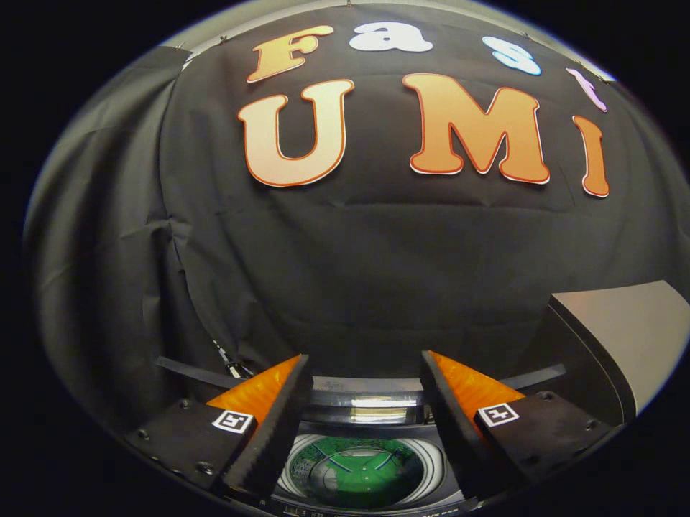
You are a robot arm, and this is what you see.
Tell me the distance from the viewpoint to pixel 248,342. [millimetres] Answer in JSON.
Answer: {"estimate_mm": 760}
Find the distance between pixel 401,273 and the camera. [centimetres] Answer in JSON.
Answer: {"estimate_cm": 56.5}
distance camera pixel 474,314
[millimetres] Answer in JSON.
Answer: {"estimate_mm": 562}
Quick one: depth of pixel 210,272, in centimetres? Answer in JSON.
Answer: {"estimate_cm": 66.1}
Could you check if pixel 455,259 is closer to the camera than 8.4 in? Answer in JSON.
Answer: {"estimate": false}
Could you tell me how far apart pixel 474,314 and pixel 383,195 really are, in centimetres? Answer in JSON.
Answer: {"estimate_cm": 44.7}
